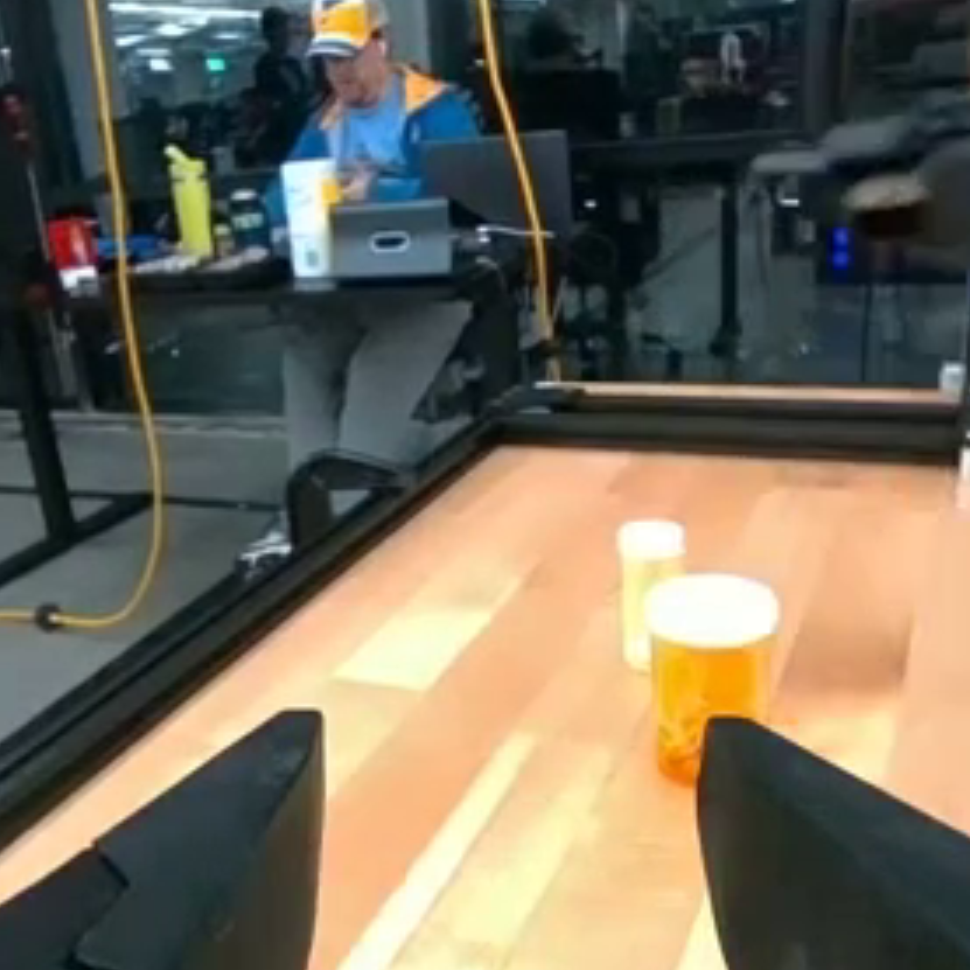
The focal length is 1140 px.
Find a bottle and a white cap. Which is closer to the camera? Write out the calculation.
Bottle: at (190, 190), depth: about 241.7 cm
White cap: at (712, 611), depth: about 39.0 cm
Depths: 39.0 < 241.7
Closer: white cap
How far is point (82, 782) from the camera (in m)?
0.438
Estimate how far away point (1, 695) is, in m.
2.428
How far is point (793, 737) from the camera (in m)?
0.430
